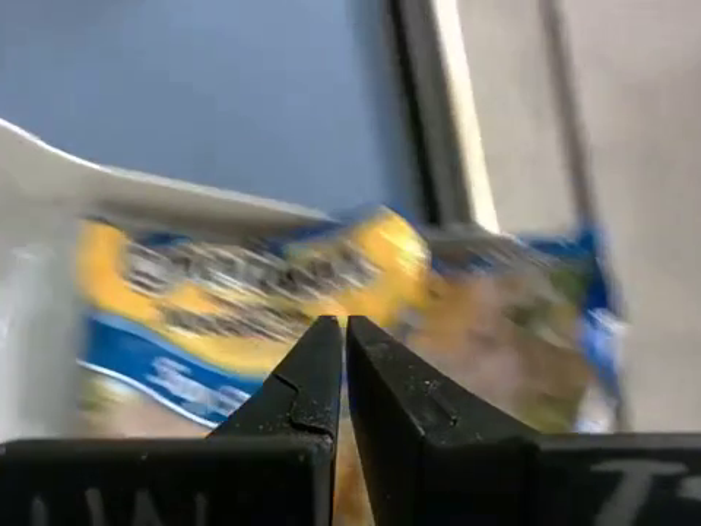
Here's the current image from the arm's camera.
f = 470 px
Prompt: How much distance separates the camera from point x=310, y=35 in cm?
Response: 23.4

Prompt: Point x=615, y=116 — depth in cm?
Response: 117.2

Prompt: From where this photo was taken, how far away is point x=308, y=176 in cm?
Response: 23.0

Prompt: From where the camera sits, does point x=685, y=323 lie nearer than point x=189, y=189? Return a boolean.
Response: False

Prompt: Is point x=127, y=122 at a shallower depth than point x=384, y=471? Return a boolean.
Response: False

